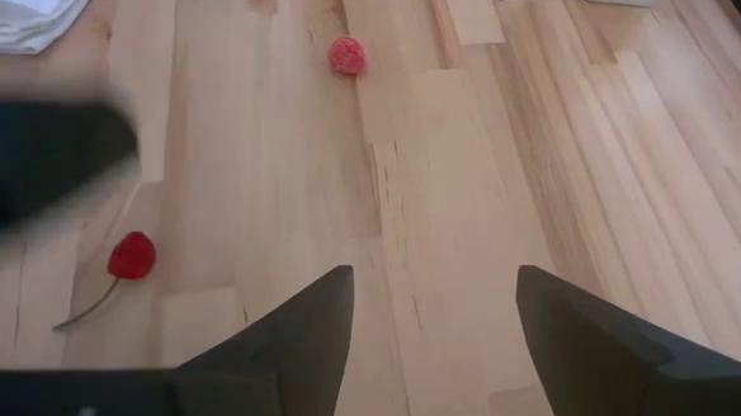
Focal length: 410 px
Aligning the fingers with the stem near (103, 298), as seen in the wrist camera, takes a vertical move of 80 millimetres down.
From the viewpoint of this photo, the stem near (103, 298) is 241 millimetres away.
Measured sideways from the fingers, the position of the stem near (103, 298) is 188 millimetres left.
